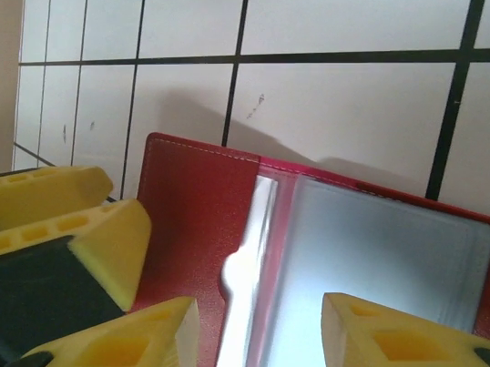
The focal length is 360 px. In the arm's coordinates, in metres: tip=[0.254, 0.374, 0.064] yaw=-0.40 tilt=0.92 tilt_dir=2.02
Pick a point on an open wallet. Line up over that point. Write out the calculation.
Open wallet: at (197, 223)
Going straight down, the gripper lands at: (352, 285)
Gap right in the image ≈ -0.058 m
Gap up in the image ≈ 0.022 m
Image right, in the arm's axes = (cos(yaw), sin(yaw)) = (cos(-0.40), sin(-0.40)) = (0.921, -0.389)
Image up, in the arm's axes = (-sin(yaw), cos(yaw)) = (0.389, 0.921)
Move = gap right · image right + gap up · image up = -0.058 · (0.921, -0.389) + 0.022 · (0.389, 0.921) = (-0.045, 0.043) m
New position = tip + move = (0.254, 0.374) + (-0.045, 0.043) = (0.209, 0.417) m
Distance to move = √((-0.045)² + 0.043²) = 0.062 m
Lined up already (within 0.02 m)? 0.062 ≥ 0.02, so no
